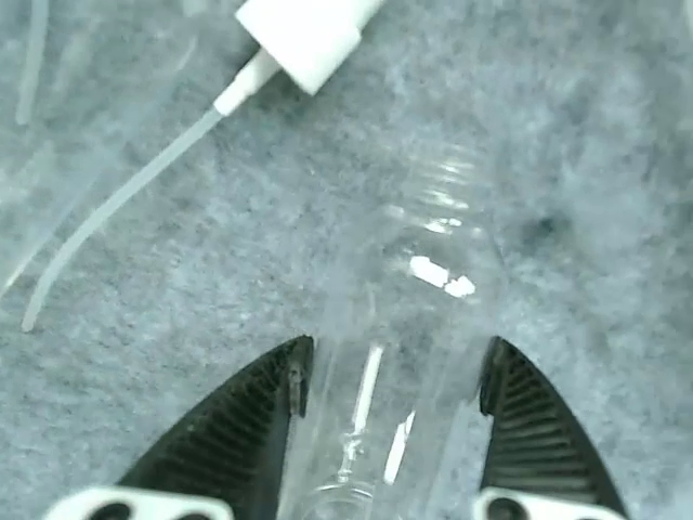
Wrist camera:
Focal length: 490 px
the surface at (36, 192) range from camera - 128 mm
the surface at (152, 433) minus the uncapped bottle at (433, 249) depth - 28 mm
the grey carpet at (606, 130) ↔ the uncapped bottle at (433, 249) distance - 51 mm
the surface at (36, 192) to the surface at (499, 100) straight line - 121 mm
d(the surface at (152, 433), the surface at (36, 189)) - 78 mm
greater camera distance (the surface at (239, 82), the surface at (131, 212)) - The surface at (131, 212)
